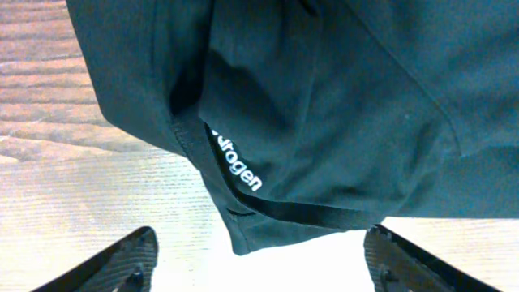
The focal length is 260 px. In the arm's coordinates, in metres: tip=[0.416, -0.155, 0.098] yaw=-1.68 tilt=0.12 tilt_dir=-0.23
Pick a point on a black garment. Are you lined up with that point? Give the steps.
Black garment: at (319, 98)
Going straight down, the gripper lands at: (258, 167)
Offset right in the picture ~ 0.036 m
Offset up in the picture ~ 0.039 m
Picture right, in the arm's axes = (cos(yaw), sin(yaw)) = (cos(-1.68), sin(-1.68)) = (-0.109, -0.994)
Picture up, in the arm's axes = (-sin(yaw), cos(yaw)) = (0.994, -0.109)
Move = offset right * picture right + offset up * picture up = 0.036 * (-0.109, -0.994) + 0.039 * (0.994, -0.109) = (0.035, -0.040) m
Target = tip + move = (0.416, -0.155) + (0.035, -0.040) = (0.451, -0.195) m
Length of the move = sqrt(0.035**2 + (-0.040)**2) = 0.053 m
Lined up (within 0.02 m)? 0.053 >= 0.02, so no
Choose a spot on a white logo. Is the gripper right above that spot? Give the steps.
White logo: at (238, 169)
Going straight down, the gripper lands at: (258, 167)
Offset right in the picture ~ -0.012 m
Offset up in the picture ~ 0.000 m
Picture right, in the arm's axes = (cos(yaw), sin(yaw)) = (cos(-1.68), sin(-1.68)) = (-0.109, -0.994)
Picture up, in the arm's axes = (-sin(yaw), cos(yaw)) = (0.994, -0.109)
Move = offset right * picture right + offset up * picture up = -0.012 * (-0.109, -0.994) + 0.000 * (0.994, -0.109) = (0.001, 0.012) m
Target = tip + move = (0.416, -0.155) + (0.001, 0.012) = (0.417, -0.143) m
Length of the move = sqrt(0.001**2 + 0.012**2) = 0.012 m
Lined up (within 0.02 m)? 0.012 < 0.02, so yes
